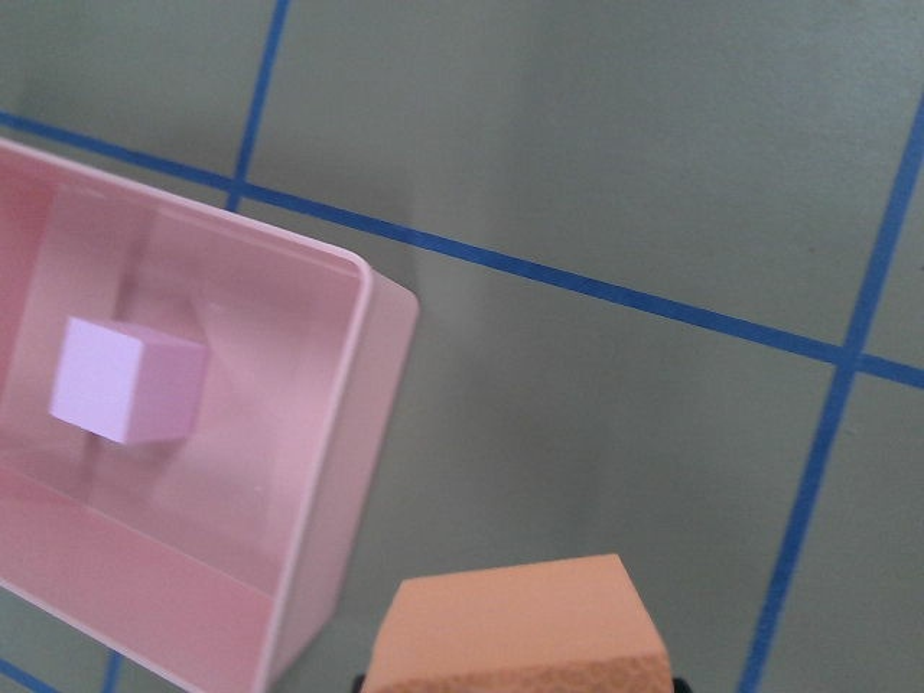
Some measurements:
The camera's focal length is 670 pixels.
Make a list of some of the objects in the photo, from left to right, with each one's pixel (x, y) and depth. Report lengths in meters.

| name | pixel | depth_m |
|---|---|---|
| purple cube | [129, 383] | 0.405 |
| pink plastic bin | [210, 558] | 0.459 |

